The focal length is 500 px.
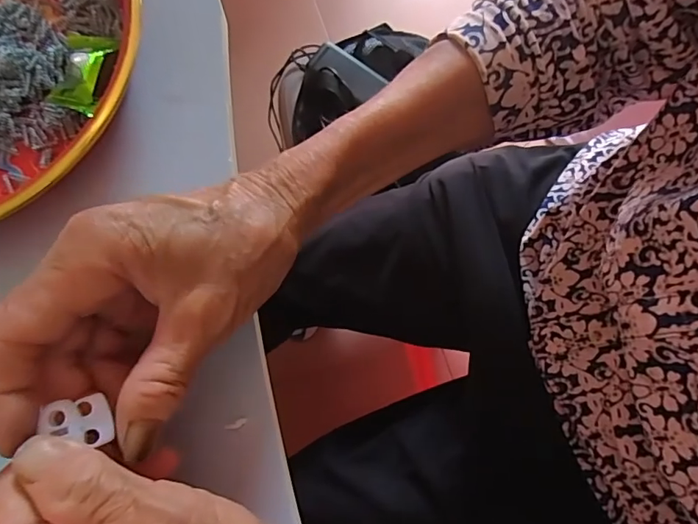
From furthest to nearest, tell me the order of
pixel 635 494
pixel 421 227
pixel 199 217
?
pixel 421 227
pixel 635 494
pixel 199 217

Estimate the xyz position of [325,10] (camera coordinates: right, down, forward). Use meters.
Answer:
(-0.069, -0.734, 1.462)

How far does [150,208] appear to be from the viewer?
0.608 ft

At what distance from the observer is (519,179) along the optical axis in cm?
40.3

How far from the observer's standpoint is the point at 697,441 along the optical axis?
0.240 metres

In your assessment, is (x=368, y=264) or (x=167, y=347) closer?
(x=167, y=347)

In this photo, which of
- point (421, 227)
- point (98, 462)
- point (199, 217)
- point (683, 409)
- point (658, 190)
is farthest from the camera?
point (421, 227)

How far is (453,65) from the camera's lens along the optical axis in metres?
0.246

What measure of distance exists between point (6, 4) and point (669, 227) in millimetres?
360

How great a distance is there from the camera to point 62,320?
0.562 ft

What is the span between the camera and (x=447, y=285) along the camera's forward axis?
1.409ft

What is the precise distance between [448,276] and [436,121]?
0.659 ft

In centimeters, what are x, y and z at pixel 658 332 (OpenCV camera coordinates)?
(15.0, 3.4, 24.3)

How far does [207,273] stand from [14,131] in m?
0.157

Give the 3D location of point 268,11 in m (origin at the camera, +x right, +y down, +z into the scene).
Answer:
(-0.212, -0.661, 1.321)

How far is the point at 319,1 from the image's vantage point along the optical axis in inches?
56.43

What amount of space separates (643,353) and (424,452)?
0.751 feet

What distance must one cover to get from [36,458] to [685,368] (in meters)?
0.274

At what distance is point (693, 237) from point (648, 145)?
101 mm

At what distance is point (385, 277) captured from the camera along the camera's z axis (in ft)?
1.460

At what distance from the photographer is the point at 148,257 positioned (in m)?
0.177

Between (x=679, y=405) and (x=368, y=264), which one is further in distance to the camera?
(x=368, y=264)

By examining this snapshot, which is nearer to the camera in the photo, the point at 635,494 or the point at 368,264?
the point at 635,494
